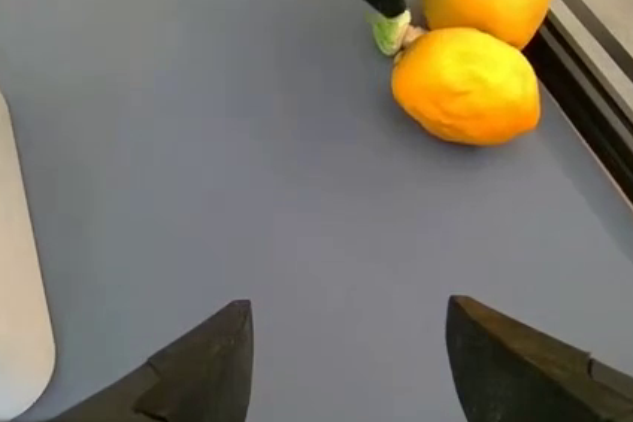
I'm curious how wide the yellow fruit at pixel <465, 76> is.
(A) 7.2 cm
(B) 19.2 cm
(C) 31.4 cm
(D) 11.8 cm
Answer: A
